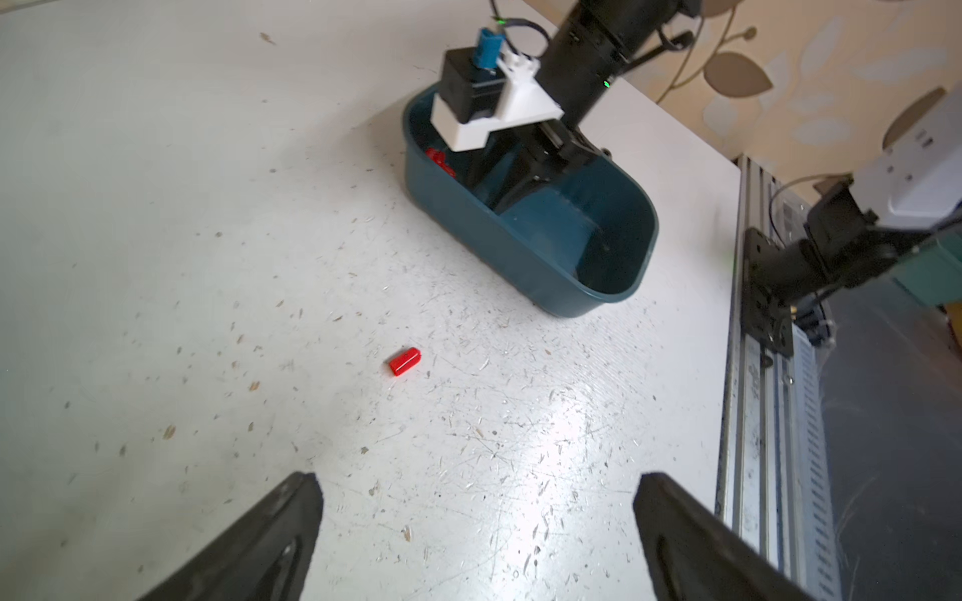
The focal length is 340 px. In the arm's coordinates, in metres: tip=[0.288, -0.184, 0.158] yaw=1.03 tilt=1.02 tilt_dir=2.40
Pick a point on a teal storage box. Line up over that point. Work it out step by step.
Teal storage box: at (569, 245)
Where the gripper would land: (408, 494)
Offset right in the image ≈ 0.151 m
Offset up in the image ≈ 0.222 m
Image right, in the arm's axes = (cos(yaw), sin(yaw)) = (cos(1.03), sin(1.03)) = (0.515, 0.857)
Image up, in the arm's axes = (-sin(yaw), cos(yaw)) = (-0.857, 0.515)
Move = offset right × image right + offset up × image up = 0.151 × (0.515, 0.857) + 0.222 × (-0.857, 0.515) = (-0.112, 0.244) m
Goal = tip + move = (0.288, -0.184) + (-0.112, 0.244) = (0.176, 0.060) m
Distance to move = √((-0.112)² + 0.244²) = 0.268 m
Lined up before moving (within 0.02 m)? 0.268 ≥ 0.02, so no
